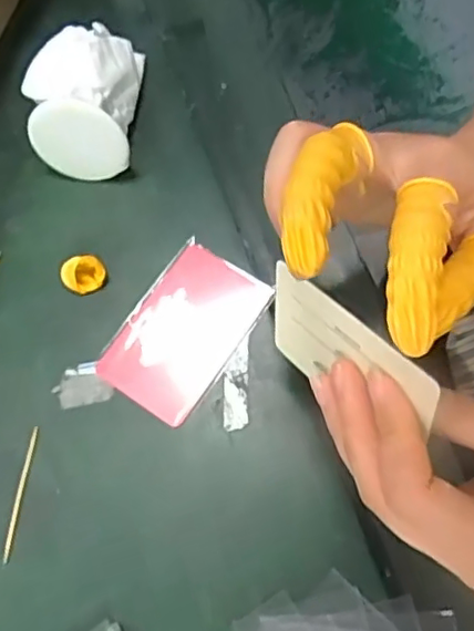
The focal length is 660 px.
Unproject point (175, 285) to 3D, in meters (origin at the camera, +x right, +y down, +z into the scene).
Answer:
(-0.032, -0.016, 0.352)

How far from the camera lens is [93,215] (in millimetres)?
370

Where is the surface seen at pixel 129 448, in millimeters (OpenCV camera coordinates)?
(-52, 65, 326)

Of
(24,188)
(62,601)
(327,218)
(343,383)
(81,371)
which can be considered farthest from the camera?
(24,188)

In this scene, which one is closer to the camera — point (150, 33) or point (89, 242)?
point (89, 242)

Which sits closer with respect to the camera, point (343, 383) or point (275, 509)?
point (343, 383)

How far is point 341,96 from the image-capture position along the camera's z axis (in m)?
1.246

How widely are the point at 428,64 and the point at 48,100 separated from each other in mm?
1118

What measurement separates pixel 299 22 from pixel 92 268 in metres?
1.132

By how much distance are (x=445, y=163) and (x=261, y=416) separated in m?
0.153

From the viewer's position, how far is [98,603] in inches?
11.88

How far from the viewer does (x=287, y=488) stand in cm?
31.8

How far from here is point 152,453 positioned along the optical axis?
324mm

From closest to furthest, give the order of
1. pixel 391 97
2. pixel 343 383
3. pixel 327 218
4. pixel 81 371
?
1. pixel 327 218
2. pixel 343 383
3. pixel 81 371
4. pixel 391 97

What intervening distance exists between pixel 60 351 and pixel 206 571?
13.2cm

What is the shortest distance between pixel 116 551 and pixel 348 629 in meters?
0.110

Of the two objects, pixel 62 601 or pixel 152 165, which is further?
pixel 152 165

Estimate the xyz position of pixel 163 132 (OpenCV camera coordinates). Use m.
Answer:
(-0.043, -0.107, 0.384)

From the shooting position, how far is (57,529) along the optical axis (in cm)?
31.7

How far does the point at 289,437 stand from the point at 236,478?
0.032 meters

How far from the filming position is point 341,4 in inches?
52.39

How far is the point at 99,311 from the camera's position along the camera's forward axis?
352 mm

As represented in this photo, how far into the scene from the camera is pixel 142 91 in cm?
38.9
